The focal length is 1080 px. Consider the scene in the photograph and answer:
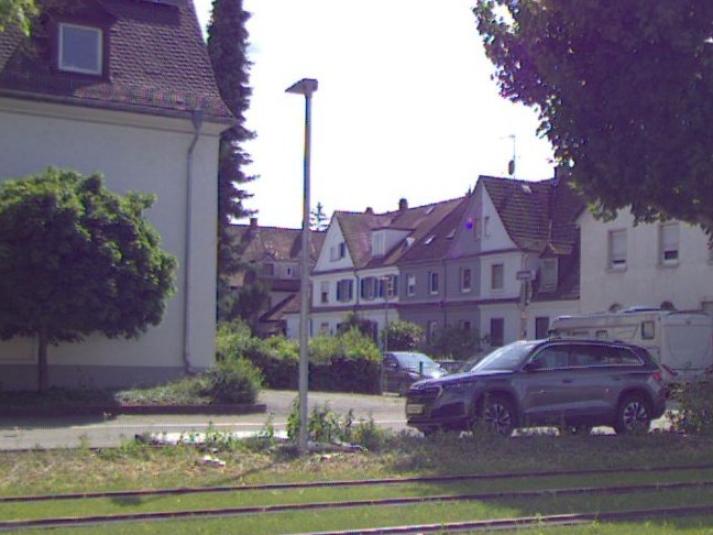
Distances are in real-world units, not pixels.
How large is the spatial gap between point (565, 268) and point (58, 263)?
35.8 meters

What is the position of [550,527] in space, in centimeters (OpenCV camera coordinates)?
(153, 196, 829)

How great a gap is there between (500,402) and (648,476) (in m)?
5.26

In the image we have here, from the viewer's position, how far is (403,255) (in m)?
67.4

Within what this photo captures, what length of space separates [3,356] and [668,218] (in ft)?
80.7

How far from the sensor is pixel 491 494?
10079 mm

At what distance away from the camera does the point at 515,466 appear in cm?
1233

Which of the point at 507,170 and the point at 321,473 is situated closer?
the point at 321,473

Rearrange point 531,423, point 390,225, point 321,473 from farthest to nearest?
1. point 390,225
2. point 531,423
3. point 321,473

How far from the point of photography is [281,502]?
30.6ft

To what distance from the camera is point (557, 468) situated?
12177 mm

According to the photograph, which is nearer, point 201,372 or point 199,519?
point 199,519

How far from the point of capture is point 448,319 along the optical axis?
186 feet

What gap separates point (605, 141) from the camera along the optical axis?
19.6 meters

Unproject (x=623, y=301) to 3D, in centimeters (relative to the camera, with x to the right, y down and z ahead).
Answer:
(890, 108, 3547)

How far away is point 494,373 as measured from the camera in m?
16.8

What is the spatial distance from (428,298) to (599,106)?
145 feet

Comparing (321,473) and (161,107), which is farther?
(161,107)

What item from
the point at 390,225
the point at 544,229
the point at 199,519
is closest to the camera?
the point at 199,519

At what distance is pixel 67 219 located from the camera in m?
20.9

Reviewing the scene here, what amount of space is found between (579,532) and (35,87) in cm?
1966

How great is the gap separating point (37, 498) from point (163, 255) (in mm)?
13959

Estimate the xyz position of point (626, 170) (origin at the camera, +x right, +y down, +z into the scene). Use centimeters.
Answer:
(498, -172, 1978)
